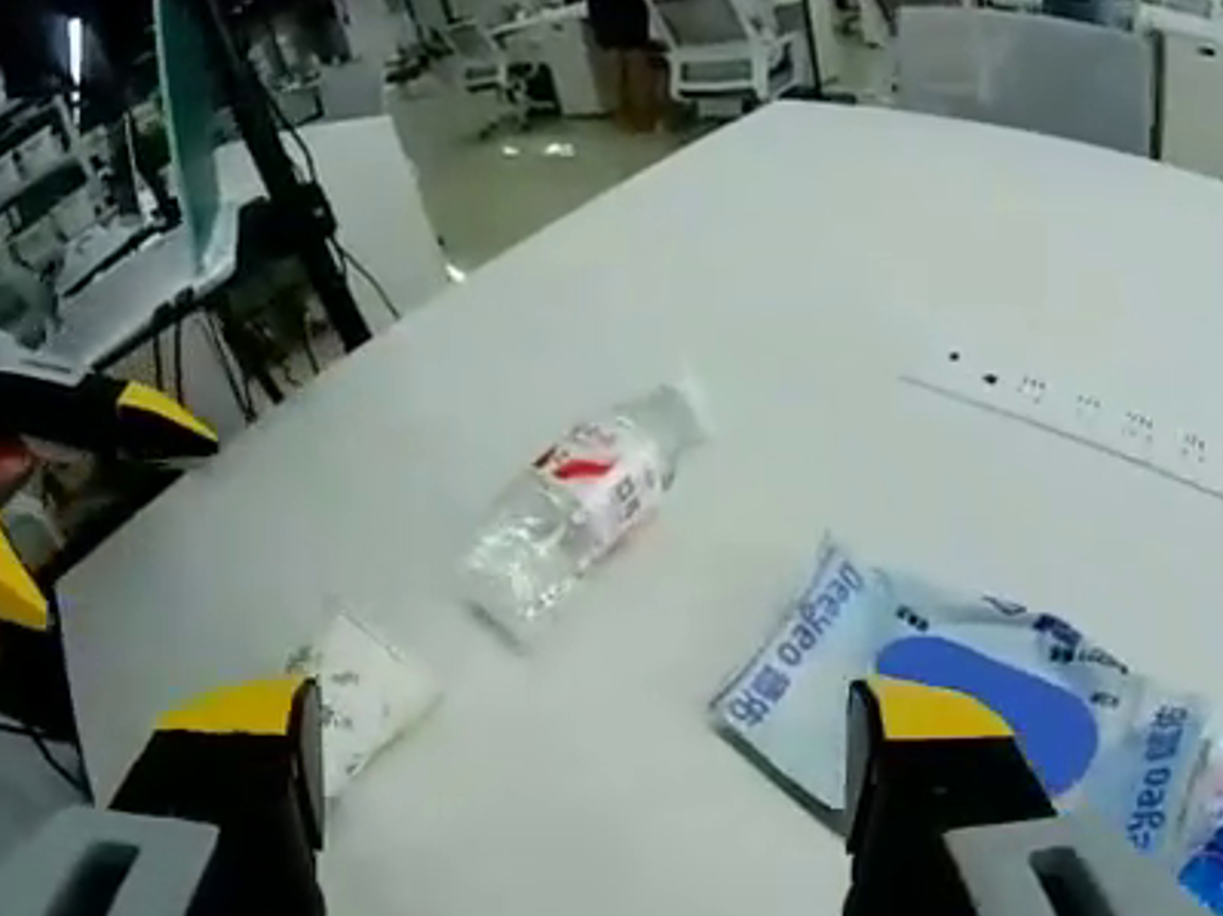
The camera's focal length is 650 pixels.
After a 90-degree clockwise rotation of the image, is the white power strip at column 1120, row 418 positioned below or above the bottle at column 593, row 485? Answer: Below
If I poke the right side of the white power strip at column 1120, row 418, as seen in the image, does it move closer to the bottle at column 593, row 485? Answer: Yes
